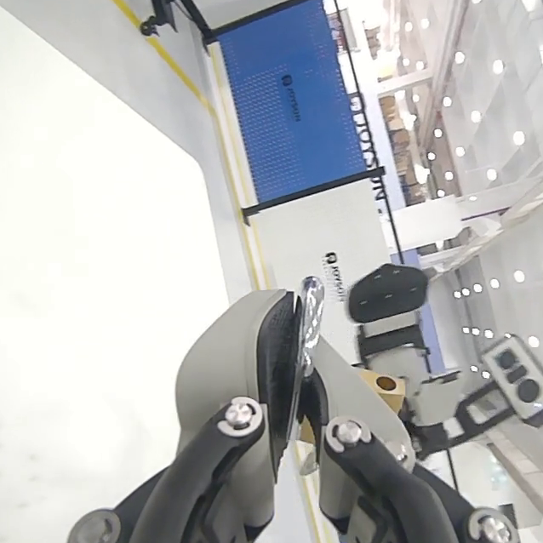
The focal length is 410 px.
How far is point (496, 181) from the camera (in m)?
7.229
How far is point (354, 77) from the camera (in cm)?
288.3
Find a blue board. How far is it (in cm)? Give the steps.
Location: (291, 101)
Endpoints: (270, 15), (312, 187)
Size in the image = √((312 − 270)² + (187 − 15)²) = 177 px
Actual size ≈ 129.2 cm
Depth = focal length × actual size ÷ size in the image = 410 × 129.2 ÷ 177 = 299.3 cm
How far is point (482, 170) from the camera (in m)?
7.464
